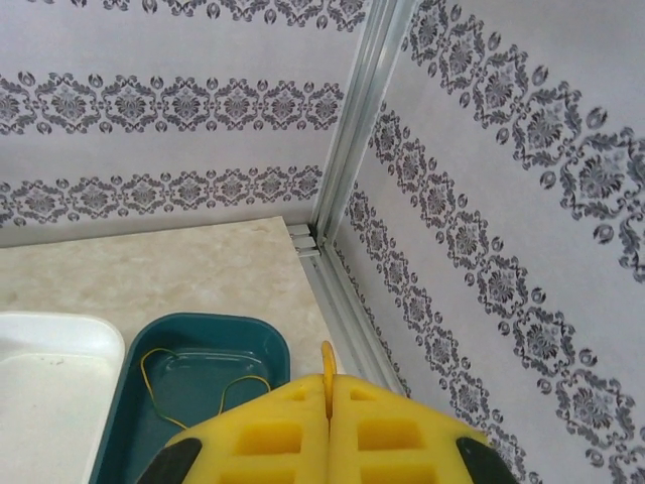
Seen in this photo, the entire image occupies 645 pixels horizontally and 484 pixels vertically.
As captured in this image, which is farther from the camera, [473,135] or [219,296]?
[219,296]

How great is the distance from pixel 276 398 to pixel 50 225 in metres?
0.565

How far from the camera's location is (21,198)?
477mm

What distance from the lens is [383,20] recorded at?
44.3 centimetres

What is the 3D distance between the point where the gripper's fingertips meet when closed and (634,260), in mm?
270

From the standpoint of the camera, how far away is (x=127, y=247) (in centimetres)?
55.7

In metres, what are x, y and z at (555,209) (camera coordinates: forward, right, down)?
(0.310, 0.183, -0.029)

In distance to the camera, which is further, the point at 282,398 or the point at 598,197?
the point at 598,197

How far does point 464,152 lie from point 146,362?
40.0 cm

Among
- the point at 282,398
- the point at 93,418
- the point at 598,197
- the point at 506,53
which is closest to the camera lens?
the point at 282,398

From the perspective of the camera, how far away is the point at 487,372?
15.86 inches

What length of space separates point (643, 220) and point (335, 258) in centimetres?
45.8

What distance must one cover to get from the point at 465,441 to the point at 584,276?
0.291 metres

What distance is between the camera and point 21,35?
1.183 feet

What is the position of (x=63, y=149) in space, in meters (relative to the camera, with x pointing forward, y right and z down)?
(0.452, -0.298, -0.111)

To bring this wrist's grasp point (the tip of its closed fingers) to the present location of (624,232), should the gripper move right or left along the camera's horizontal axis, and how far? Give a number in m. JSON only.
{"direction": "right", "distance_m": 0.204}

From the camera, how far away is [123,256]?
1.792 feet

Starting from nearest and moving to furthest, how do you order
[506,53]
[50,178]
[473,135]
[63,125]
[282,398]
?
[282,398]
[506,53]
[473,135]
[63,125]
[50,178]

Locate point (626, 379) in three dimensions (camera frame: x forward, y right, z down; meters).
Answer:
(0.278, 0.215, 0.095)

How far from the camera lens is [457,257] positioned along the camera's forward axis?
42.2 centimetres

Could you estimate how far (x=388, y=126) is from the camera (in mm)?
503

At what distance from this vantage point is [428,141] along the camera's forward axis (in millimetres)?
436

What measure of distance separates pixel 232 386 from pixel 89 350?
16.5 centimetres

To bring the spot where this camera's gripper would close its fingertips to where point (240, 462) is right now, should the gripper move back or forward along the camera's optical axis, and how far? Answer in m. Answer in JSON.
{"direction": "back", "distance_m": 0.035}

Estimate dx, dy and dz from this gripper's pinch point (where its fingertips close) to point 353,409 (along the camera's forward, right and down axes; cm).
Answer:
(-2.0, 0.5, -0.5)

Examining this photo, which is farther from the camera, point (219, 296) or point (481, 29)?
point (219, 296)

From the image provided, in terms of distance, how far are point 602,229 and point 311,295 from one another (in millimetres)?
372
